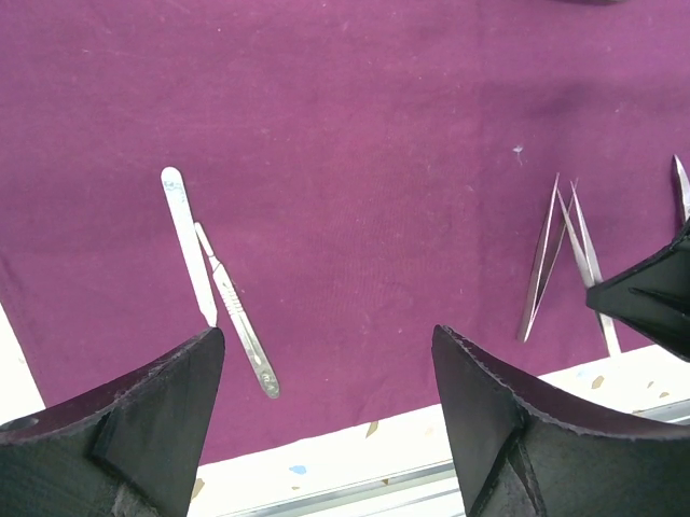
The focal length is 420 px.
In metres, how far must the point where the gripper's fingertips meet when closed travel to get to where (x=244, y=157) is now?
0.14

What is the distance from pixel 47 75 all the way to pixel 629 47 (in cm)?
35.8

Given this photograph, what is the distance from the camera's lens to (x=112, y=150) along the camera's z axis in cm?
23.1

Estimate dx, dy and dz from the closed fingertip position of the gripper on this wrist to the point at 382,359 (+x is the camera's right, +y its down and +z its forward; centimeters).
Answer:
(3.0, 4.8, 16.4)

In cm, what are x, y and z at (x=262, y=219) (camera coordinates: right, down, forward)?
(-5.6, -2.7, 26.2)

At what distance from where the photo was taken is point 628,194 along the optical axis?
0.32 meters

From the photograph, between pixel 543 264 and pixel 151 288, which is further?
pixel 543 264

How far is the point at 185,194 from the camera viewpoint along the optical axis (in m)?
0.25

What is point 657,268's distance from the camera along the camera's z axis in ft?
0.78

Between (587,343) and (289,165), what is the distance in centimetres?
28.9

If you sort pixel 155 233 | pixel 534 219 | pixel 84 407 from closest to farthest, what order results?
pixel 84 407 → pixel 155 233 → pixel 534 219

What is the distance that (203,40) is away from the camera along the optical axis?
225 mm

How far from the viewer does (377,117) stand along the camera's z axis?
0.26 metres

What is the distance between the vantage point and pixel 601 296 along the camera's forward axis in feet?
0.90

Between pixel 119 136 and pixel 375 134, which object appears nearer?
pixel 119 136

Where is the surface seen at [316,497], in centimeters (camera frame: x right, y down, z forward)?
(-2.9, 19.1, 34.0)

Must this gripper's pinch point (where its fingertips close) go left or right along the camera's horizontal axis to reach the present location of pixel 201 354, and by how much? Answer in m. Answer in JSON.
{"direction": "left", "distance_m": 0.036}

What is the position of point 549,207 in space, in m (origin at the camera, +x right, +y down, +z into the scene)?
(0.145, -0.040, 0.308)

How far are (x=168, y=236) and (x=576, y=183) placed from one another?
28.4cm

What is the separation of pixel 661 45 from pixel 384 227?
233 mm

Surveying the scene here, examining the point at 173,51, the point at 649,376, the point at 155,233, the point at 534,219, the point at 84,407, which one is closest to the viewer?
the point at 84,407

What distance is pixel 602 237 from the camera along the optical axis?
1.074 ft

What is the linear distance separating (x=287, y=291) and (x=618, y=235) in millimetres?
262

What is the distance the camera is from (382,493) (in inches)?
13.95

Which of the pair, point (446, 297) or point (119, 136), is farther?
point (446, 297)

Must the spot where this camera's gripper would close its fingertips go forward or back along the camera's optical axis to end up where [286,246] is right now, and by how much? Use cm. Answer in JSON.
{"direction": "forward", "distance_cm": 12.2}

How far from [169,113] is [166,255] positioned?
8.3 cm
